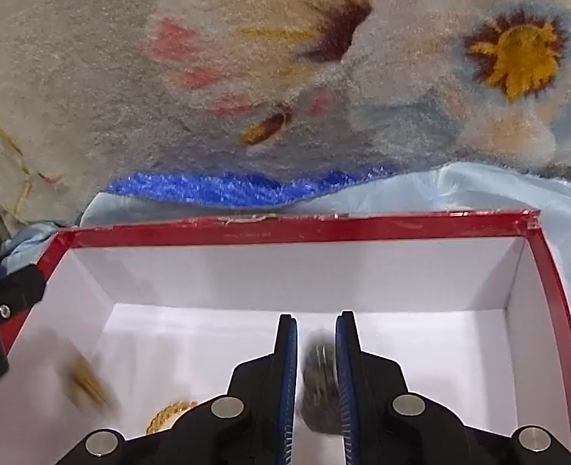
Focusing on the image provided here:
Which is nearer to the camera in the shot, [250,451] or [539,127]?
[250,451]

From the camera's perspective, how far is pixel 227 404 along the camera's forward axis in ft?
0.260

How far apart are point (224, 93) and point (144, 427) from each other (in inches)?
9.70

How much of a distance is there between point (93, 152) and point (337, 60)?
0.253 meters

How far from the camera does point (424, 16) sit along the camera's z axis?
21.6 centimetres

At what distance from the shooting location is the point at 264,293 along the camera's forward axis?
275 mm

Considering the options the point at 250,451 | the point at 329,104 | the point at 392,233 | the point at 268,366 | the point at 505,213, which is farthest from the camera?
the point at 329,104

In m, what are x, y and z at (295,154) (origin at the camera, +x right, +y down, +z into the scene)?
(0.008, -0.064, 0.333)

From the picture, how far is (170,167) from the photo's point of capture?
0.373 meters

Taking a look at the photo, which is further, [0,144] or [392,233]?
[0,144]

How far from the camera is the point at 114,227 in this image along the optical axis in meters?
0.265

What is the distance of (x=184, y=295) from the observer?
0.980 ft

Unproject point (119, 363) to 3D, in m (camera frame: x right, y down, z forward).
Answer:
(-0.132, 0.102, 0.292)

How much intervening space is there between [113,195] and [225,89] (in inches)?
6.26

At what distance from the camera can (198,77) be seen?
0.286 m

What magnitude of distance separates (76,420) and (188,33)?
0.295 m

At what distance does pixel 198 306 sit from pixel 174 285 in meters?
0.028

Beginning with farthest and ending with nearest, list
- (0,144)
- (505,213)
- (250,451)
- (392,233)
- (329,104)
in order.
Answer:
(0,144)
(329,104)
(392,233)
(505,213)
(250,451)

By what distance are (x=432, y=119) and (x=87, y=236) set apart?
269 mm

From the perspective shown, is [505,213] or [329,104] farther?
[329,104]

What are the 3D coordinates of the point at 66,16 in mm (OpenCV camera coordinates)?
(-172, -164, 250)

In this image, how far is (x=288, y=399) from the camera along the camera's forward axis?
8.7 cm

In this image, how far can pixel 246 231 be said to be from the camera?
235 millimetres
